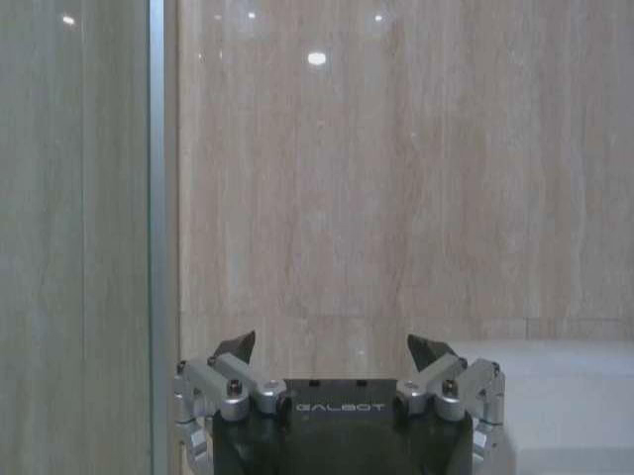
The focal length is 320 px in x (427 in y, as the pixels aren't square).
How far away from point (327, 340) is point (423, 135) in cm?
28.2

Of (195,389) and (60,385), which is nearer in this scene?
(195,389)

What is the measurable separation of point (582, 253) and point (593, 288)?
0.141ft

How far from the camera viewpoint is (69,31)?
493 millimetres

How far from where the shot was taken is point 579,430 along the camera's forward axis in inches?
9.19

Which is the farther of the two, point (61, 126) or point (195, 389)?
point (61, 126)

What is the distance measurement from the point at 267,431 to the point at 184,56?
0.515 metres

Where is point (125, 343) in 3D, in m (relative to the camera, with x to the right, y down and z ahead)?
(-0.281, 0.103, 0.460)

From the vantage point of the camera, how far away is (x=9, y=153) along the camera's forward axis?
0.493 meters

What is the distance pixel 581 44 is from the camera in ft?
1.661

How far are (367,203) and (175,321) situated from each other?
1.058ft

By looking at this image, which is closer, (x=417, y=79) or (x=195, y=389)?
(x=195, y=389)

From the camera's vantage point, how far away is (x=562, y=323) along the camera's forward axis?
0.497 m

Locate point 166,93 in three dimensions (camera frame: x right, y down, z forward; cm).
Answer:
(-23.0, -17.2, 47.5)

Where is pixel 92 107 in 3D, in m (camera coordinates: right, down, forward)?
(-0.350, -0.161, 0.487)

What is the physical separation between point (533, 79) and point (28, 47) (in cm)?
79.1

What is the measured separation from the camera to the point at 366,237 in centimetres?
49.9

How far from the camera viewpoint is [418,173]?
50.2 centimetres

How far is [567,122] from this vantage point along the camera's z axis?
1.655 ft

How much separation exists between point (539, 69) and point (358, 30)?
28.9cm

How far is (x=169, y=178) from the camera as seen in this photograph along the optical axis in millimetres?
484
